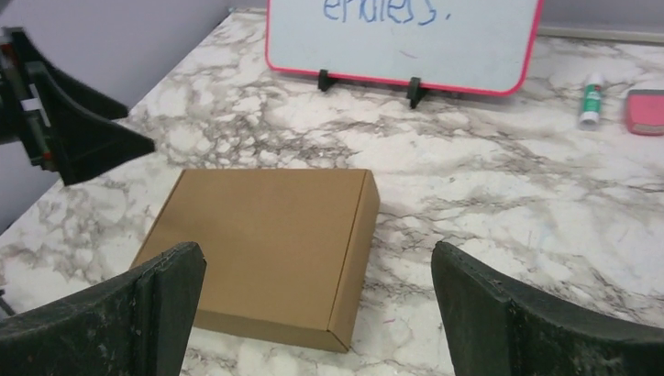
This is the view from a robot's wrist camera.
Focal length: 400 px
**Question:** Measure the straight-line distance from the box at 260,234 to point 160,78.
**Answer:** 621 mm

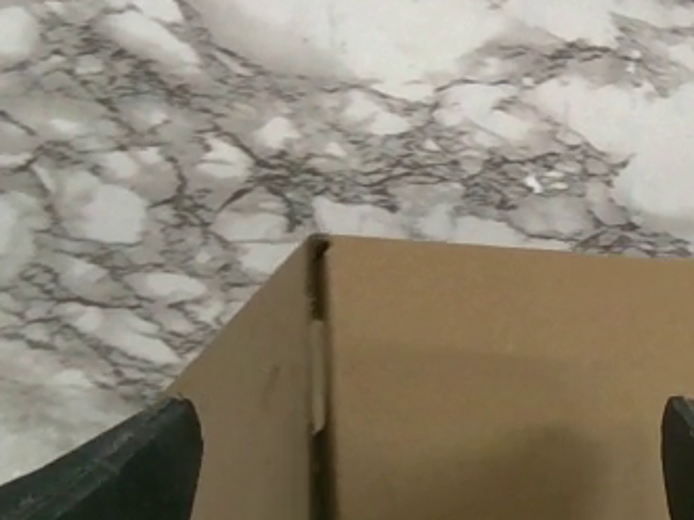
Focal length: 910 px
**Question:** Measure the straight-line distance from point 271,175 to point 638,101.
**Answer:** 184 mm

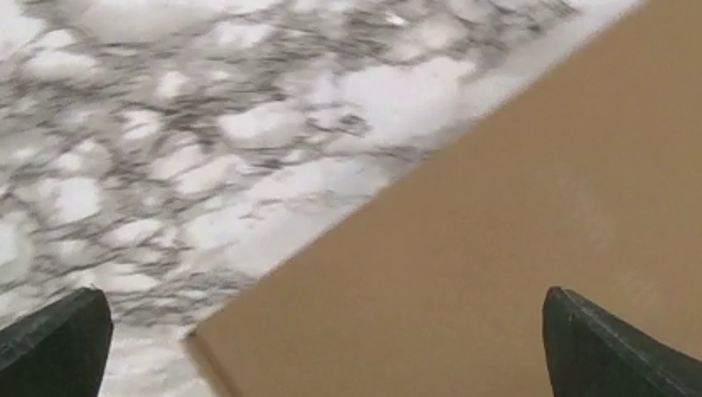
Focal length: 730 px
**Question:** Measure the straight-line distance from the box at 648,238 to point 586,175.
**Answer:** 32 mm

